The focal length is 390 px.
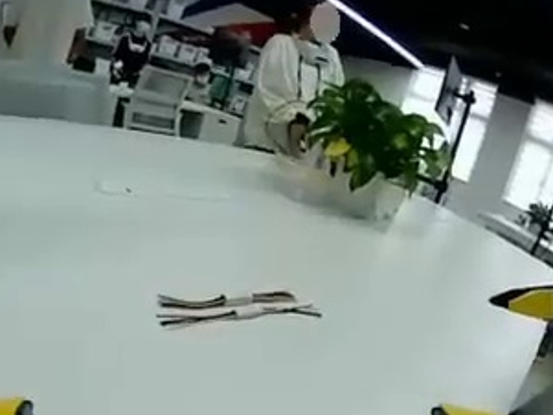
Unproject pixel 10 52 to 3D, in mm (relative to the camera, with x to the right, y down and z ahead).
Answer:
(-1678, -1038, 1917)

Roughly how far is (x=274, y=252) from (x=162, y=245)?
16.9 centimetres

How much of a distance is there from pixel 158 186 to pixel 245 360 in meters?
0.451

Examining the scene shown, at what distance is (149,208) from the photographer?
56.2 cm

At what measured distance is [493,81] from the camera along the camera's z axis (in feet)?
17.148

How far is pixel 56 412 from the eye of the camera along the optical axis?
0.180 m

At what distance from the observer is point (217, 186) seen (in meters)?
0.813

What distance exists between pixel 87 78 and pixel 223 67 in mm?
3785

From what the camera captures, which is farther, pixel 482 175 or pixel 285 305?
pixel 482 175

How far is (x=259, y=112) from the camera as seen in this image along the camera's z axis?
173.7 centimetres

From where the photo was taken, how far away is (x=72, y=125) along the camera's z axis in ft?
3.261

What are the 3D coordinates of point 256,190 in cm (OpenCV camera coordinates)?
(-4.6, -4.0, 89.3)

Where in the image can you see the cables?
(239,302)

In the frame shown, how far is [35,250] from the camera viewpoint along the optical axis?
0.337 meters

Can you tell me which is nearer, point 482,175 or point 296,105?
point 296,105

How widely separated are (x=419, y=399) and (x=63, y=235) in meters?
0.410

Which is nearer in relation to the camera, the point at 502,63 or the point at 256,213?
the point at 256,213

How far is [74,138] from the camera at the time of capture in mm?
833
